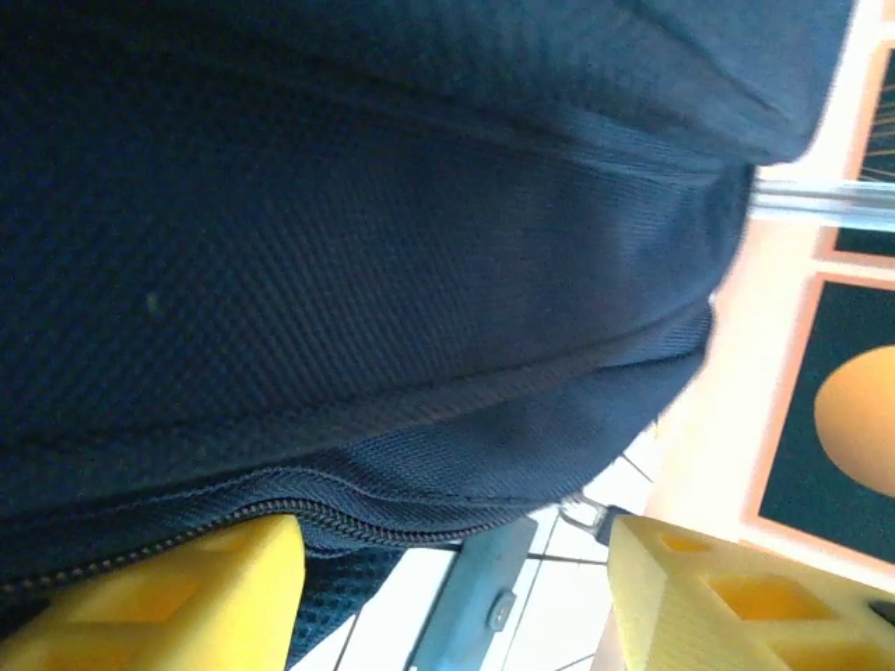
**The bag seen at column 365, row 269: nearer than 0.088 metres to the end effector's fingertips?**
yes

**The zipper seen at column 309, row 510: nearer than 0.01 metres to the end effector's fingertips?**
no

